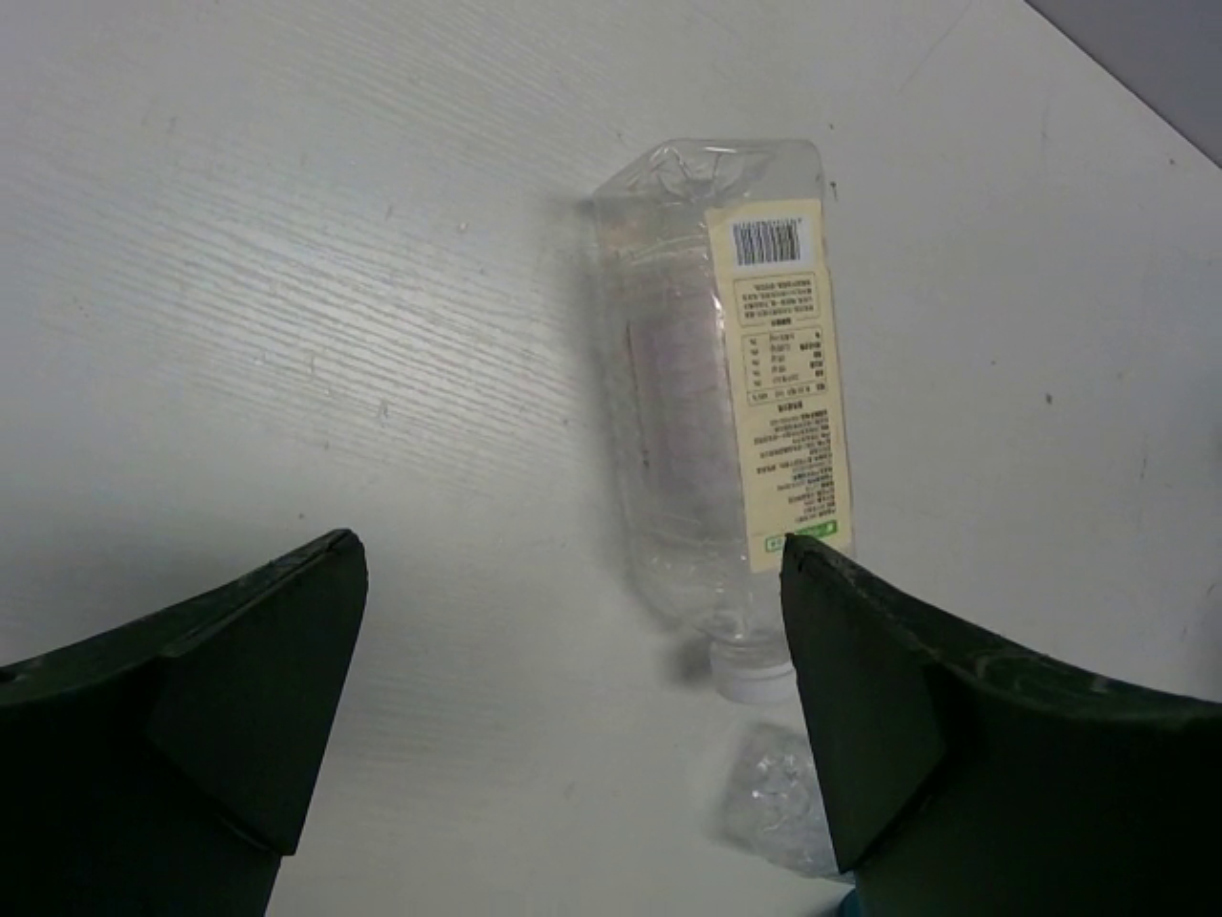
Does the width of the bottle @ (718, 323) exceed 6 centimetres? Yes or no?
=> yes
